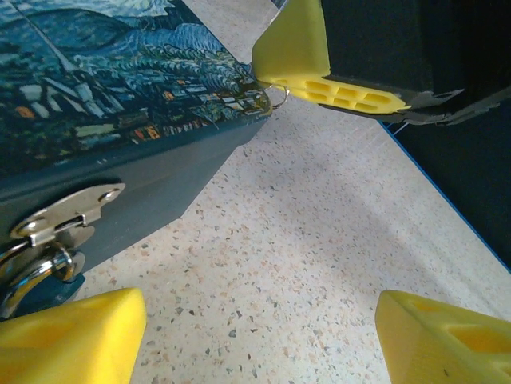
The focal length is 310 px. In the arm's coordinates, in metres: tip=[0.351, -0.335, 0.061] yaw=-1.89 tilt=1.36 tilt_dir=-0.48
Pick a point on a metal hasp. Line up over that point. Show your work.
Metal hasp: at (50, 235)
Spot straight below the gripper: (187, 355)
Gap right in the image ≈ -0.058 m
Gap up in the image ≈ -0.006 m (measured parallel to the ground, though from here the point appears above the landing spot)
Image right, in the arm's axes = (cos(yaw), sin(yaw)) = (cos(-1.89), sin(-1.89)) = (-0.314, -0.949)
Image up, in the arm's axes = (-sin(yaw), cos(yaw)) = (0.949, -0.314)
Move = gap right × image right + gap up × image up = -0.058 × (-0.314, -0.949) + (-0.006) × (0.949, -0.314) = (0.013, 0.057) m
Target = tip + move = (0.351, -0.335) + (0.013, 0.057) = (0.364, -0.278) m
Distance to move = √(0.013² + 0.057²) = 0.058 m
Lined up already (within 0.02 m)? 0.058 ≥ 0.02, so no
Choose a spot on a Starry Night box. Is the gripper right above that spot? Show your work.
Starry Night box: at (121, 92)
Spot straight below the gripper: (187, 355)
Gap right in the image ≈ -0.059 m
Gap up in the image ≈ 0.024 m
Image right, in the arm's axes = (cos(yaw), sin(yaw)) = (cos(-1.89), sin(-1.89)) = (-0.314, -0.949)
Image up, in the arm's axes = (-sin(yaw), cos(yaw)) = (0.949, -0.314)
Move = gap right × image right + gap up × image up = -0.059 × (-0.314, -0.949) + 0.024 × (0.949, -0.314) = (0.041, 0.048) m
Target = tip + move = (0.351, -0.335) + (0.041, 0.048) = (0.392, -0.287) m
Distance to move = √(0.041² + 0.048²) = 0.063 m
Lined up (within 0.02 m)? 0.063 ≥ 0.02, so no
